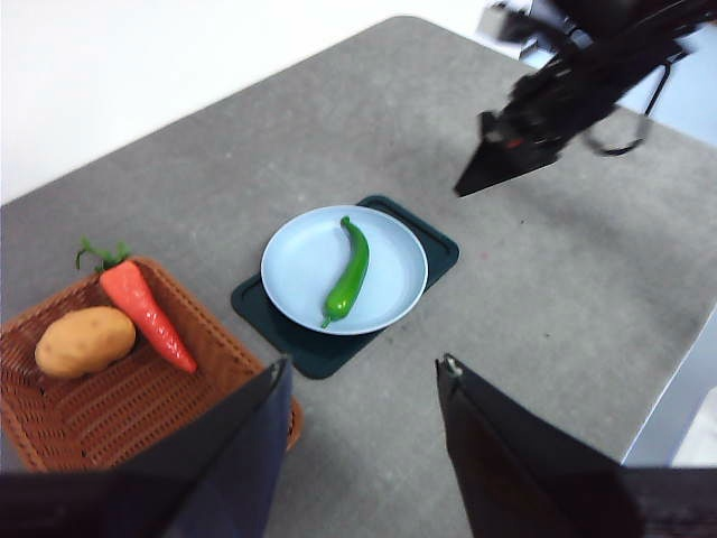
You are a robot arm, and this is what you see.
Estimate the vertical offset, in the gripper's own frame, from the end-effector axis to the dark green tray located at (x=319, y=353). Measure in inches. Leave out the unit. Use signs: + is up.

-8.4

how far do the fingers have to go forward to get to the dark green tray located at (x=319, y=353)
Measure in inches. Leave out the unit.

15.0

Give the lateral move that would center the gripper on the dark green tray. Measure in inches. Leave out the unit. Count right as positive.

-2.1

